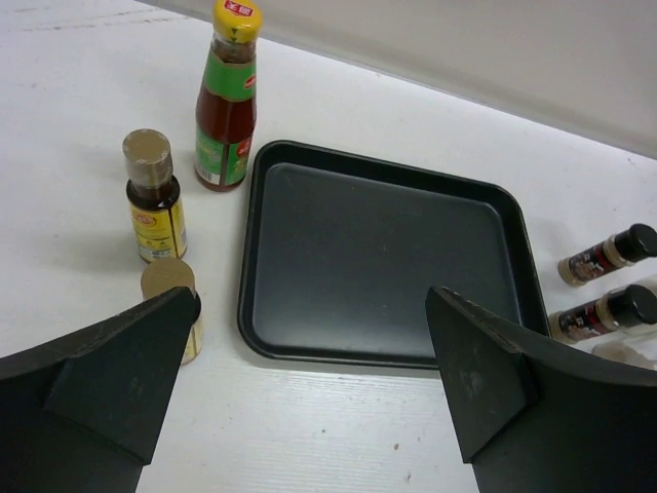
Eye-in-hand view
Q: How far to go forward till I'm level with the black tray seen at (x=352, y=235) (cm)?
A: 21.6
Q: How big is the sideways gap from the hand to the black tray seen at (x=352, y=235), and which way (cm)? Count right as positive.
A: 4.0
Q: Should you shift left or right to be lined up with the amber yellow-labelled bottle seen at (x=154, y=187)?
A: left
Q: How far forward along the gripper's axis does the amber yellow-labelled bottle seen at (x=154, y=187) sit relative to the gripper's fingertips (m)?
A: 0.122
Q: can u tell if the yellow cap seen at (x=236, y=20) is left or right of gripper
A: left
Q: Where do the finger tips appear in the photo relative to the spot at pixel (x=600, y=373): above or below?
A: above
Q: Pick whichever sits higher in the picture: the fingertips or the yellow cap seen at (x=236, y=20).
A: the yellow cap seen at (x=236, y=20)
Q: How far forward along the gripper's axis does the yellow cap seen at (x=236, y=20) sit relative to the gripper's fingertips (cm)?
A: 20.5
